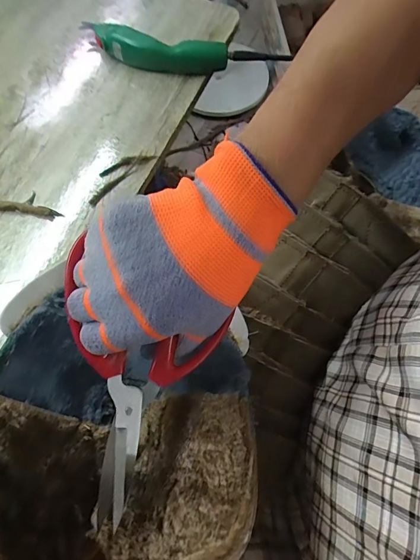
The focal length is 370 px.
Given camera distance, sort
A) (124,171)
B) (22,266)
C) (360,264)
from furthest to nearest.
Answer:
(124,171) → (22,266) → (360,264)

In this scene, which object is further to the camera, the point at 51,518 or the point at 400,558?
the point at 51,518

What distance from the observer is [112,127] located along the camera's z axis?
0.55 m

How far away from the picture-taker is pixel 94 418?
0.26m

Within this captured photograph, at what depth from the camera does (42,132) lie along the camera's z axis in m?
0.55

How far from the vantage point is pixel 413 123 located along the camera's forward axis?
41.4cm

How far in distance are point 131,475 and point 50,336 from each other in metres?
0.11

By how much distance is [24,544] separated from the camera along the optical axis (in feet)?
0.73

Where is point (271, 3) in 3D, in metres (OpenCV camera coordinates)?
(0.207, -0.924, 1.235)

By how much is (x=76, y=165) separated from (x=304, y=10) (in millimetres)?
1392

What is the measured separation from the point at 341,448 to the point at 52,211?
440mm

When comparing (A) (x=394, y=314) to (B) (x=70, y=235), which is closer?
(A) (x=394, y=314)

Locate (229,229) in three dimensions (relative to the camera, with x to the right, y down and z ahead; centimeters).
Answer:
(1.0, -2.6, 19.2)

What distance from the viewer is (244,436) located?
0.23 meters

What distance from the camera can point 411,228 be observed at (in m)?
0.36

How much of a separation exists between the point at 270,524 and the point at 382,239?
287 mm

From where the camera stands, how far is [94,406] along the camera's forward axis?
258mm

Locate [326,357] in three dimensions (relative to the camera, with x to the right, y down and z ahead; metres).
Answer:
(0.105, 0.070, 0.334)

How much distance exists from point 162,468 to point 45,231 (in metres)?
0.36

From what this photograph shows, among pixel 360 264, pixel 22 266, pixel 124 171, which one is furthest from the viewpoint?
pixel 124 171

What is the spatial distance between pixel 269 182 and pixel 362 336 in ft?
0.48

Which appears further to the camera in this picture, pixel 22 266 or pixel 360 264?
pixel 22 266

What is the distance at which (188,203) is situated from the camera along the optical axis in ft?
0.63
